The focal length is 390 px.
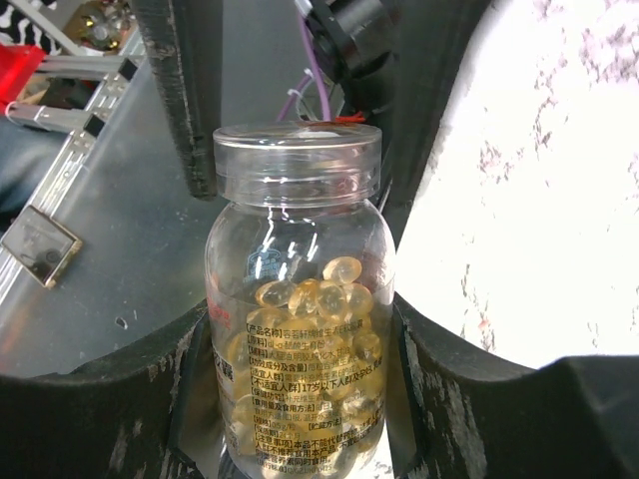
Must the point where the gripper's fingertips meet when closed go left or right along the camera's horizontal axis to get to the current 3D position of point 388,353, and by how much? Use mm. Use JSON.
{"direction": "right", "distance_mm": 25}

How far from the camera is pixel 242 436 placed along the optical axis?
0.332 feet

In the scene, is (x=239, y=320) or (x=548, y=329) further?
(x=548, y=329)

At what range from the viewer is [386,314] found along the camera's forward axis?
102mm

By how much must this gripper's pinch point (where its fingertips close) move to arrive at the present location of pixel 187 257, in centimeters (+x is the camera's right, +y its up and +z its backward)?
(-15.7, 0.0, -32.4)

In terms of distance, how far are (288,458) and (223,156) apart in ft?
0.245

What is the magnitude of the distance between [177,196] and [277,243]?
47.6 centimetres

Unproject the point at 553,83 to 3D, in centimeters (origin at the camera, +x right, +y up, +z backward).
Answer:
(23.0, 15.7, -38.5)

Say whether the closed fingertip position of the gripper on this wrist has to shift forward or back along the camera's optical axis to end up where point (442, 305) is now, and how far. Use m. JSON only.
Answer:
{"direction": "forward", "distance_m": 0.197}

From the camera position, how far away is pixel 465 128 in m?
0.403

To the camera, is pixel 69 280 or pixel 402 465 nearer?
pixel 402 465

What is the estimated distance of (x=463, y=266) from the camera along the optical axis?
0.352 m

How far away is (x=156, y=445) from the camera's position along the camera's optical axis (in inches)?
2.81

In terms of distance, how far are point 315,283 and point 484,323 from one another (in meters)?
0.285

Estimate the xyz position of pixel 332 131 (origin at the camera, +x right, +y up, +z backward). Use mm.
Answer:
(2, 24, -87)

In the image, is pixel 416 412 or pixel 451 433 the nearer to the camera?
pixel 451 433

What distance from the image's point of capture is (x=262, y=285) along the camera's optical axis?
3.41 inches

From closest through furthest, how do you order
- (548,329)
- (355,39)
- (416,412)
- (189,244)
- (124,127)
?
(416,412)
(548,329)
(355,39)
(189,244)
(124,127)

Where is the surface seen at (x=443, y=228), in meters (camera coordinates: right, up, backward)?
(0.115, 0.013, -0.372)

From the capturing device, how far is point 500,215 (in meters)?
0.356

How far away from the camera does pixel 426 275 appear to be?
0.361 metres

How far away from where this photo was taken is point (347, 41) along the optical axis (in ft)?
1.096

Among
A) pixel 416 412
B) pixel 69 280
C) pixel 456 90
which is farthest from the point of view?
pixel 69 280

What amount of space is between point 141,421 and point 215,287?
3.5 centimetres

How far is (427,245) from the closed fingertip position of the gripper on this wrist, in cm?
24.7

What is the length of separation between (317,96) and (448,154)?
193mm

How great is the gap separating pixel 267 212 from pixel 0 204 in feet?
3.019
